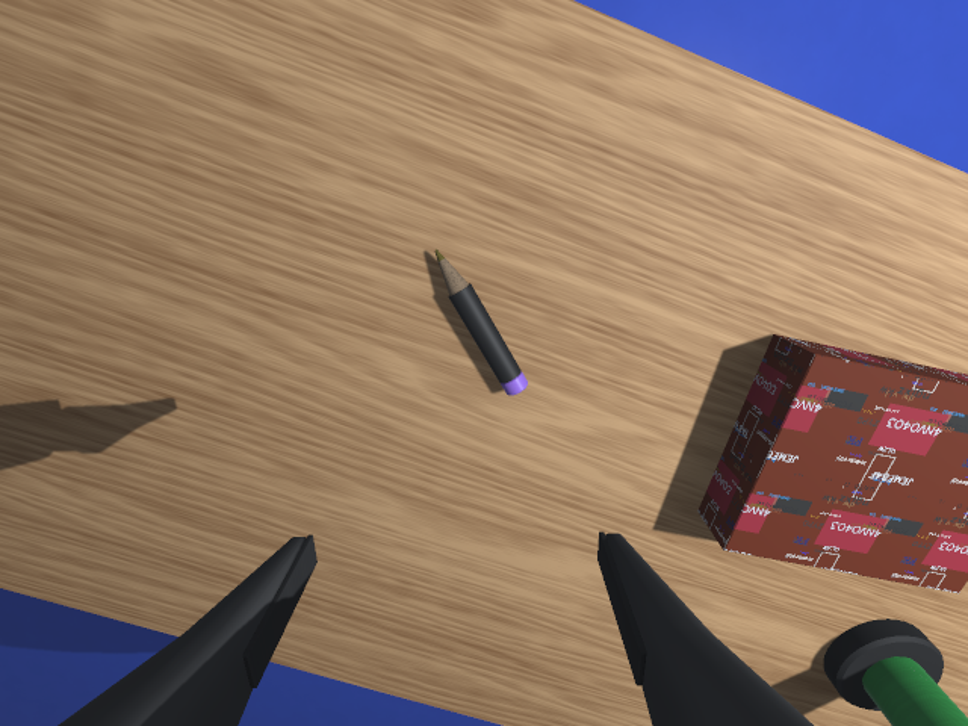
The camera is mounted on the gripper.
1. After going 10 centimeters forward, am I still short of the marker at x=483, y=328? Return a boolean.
True
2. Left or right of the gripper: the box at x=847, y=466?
Right.
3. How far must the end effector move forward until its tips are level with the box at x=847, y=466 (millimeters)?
About 188 millimeters.
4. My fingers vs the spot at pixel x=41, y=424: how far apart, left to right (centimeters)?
34.2 centimeters left.
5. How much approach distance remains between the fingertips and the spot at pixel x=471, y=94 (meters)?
About 0.234 meters.
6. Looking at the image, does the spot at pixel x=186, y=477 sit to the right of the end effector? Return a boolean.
False
